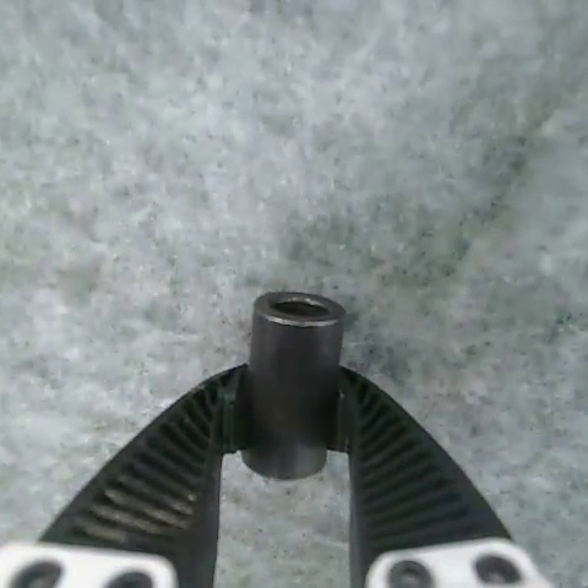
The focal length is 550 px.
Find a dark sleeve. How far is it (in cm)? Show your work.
Position in the image: (292, 369)
Edges: (287, 478), (299, 292)
Size in the image = √((299 − 287)² + (478 − 292)²) = 186 px
Real size ≈ 3.9 cm
Depth = focal length × real size / size in the image = 550 × 3.9 / 186 = 11.5 cm
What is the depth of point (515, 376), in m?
0.131
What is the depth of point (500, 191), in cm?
12.0
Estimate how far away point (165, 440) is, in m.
0.099
